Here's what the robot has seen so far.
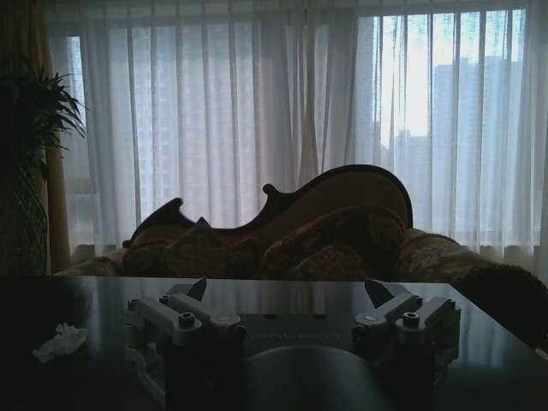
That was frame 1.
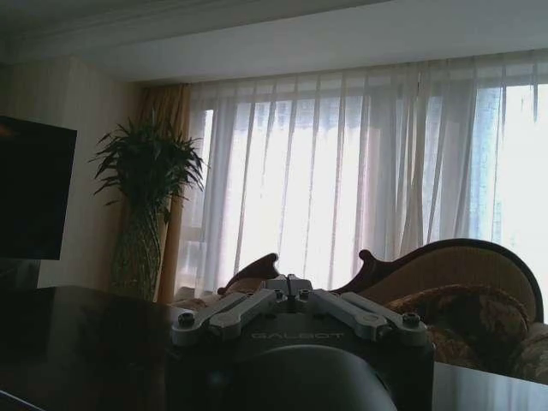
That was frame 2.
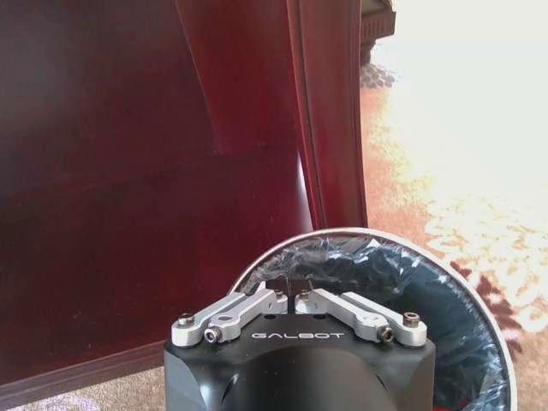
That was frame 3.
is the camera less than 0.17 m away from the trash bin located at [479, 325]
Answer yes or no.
no
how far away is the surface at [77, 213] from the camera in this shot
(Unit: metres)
0.72 m
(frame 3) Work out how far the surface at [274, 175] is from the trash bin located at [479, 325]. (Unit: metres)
0.49 m
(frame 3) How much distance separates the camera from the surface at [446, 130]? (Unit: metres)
0.85 m
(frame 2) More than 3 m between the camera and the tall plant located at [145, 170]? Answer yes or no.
no
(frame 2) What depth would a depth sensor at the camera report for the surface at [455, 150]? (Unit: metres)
2.30 m
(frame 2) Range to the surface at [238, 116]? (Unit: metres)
2.94 m
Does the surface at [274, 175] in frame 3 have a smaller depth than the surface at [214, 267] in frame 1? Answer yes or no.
yes
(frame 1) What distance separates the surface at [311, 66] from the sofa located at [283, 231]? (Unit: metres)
1.29 m
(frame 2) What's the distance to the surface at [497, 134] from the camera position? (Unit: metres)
2.22 m
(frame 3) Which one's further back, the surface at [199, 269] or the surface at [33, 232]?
the surface at [33, 232]
